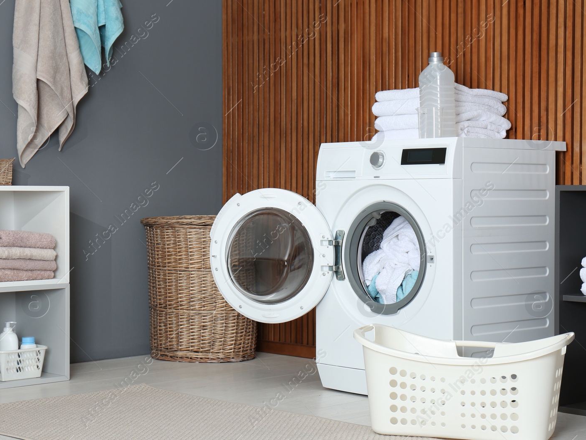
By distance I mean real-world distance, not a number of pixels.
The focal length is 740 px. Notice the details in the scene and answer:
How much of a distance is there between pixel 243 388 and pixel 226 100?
5.96 feet

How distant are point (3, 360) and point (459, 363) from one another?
6.23 feet

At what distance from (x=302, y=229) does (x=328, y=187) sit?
20 cm

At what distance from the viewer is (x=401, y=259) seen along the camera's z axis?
271 centimetres

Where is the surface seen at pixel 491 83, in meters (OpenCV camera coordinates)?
(0.82, -0.56, 3.04)

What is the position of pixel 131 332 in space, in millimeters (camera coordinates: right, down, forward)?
(-826, 575, 3759)

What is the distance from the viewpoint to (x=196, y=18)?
4062 millimetres

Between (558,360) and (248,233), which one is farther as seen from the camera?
(248,233)

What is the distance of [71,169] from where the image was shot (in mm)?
3541

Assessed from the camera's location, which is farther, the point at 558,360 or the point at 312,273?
the point at 312,273

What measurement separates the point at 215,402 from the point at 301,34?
1.97m

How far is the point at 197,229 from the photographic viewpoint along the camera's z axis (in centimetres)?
352

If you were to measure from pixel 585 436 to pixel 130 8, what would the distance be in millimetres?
2877

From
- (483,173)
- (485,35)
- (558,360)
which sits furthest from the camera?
(485,35)

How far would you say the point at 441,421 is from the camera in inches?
86.1

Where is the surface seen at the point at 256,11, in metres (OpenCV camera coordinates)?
(-0.20, -1.13, 4.00)

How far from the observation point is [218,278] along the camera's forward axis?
2887mm

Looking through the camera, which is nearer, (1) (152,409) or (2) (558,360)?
(2) (558,360)

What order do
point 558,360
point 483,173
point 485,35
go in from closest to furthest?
1. point 558,360
2. point 483,173
3. point 485,35

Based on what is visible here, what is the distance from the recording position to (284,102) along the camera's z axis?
12.6ft

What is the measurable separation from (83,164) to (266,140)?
3.15 feet

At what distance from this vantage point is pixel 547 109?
2877mm

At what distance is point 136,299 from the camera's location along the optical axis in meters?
3.79
